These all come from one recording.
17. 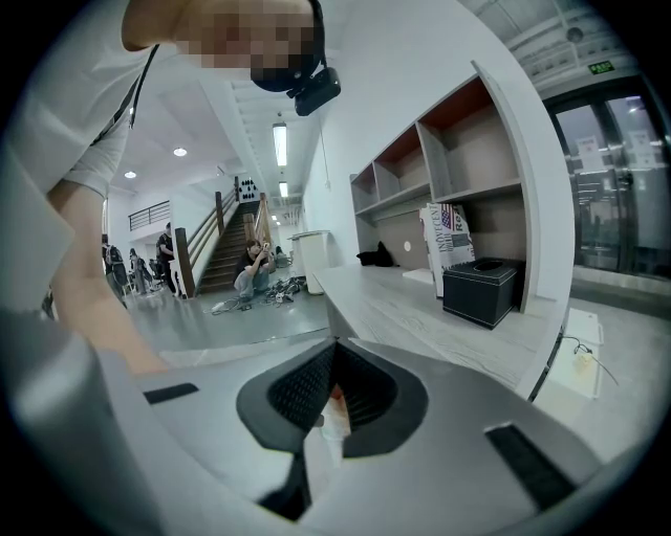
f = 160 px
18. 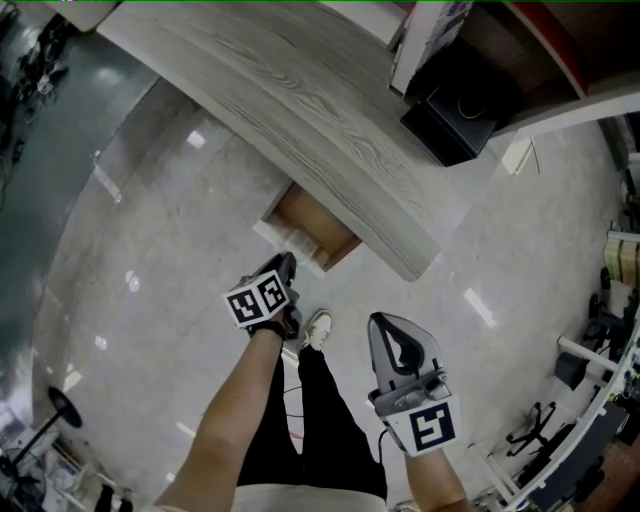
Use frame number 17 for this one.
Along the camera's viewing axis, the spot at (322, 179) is 2.16 meters out.
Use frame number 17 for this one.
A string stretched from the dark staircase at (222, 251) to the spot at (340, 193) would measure 3.47 meters.
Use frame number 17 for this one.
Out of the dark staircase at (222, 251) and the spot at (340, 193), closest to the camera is the spot at (340, 193).
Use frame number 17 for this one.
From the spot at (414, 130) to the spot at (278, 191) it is 4.45 meters.
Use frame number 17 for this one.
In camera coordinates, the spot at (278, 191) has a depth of 4.08 meters.
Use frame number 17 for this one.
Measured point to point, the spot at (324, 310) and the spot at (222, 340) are 0.93 meters apart.
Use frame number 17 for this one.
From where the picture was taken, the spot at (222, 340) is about 1.03 meters away.
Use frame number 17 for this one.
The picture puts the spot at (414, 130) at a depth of 0.42 meters.
